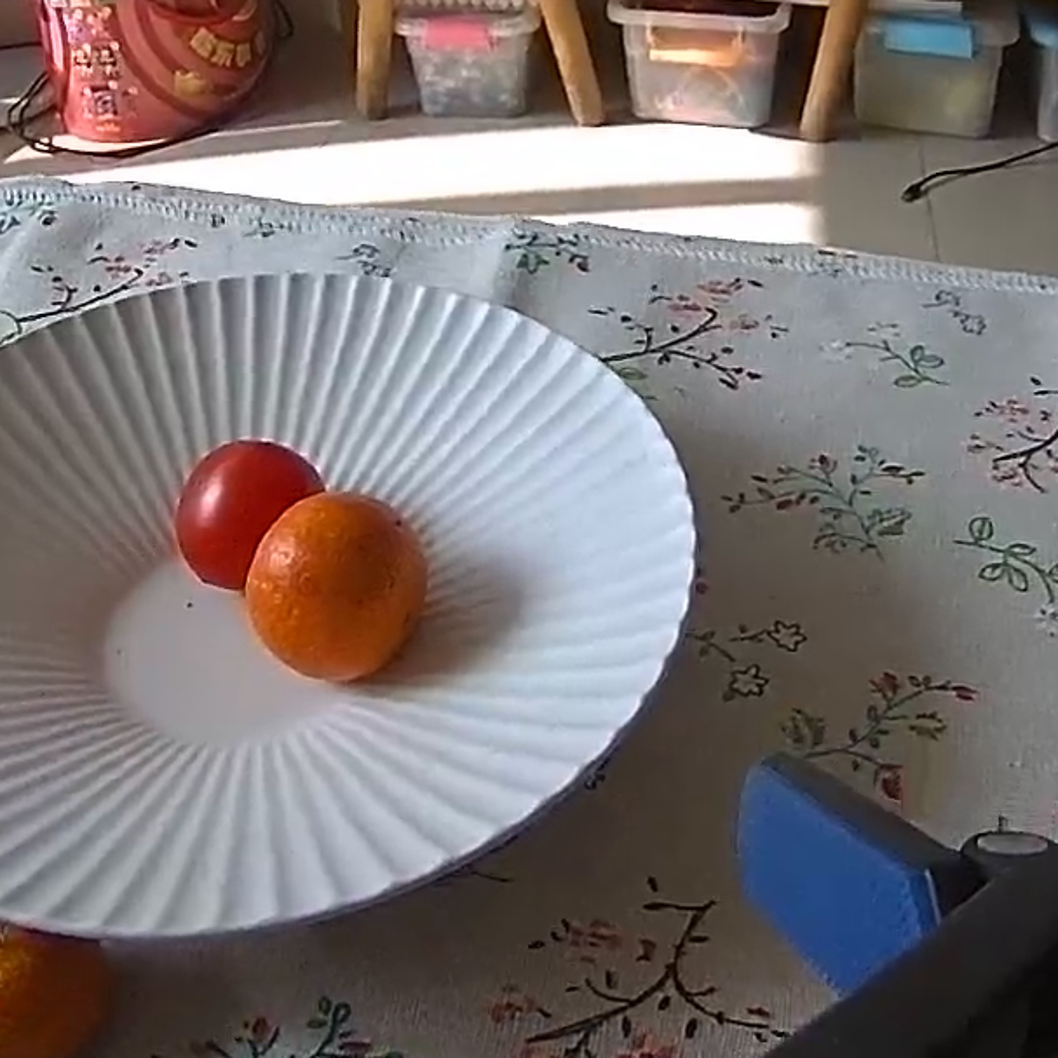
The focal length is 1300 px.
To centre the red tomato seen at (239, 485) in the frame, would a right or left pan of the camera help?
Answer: left
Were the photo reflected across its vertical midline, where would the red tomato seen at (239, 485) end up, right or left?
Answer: right
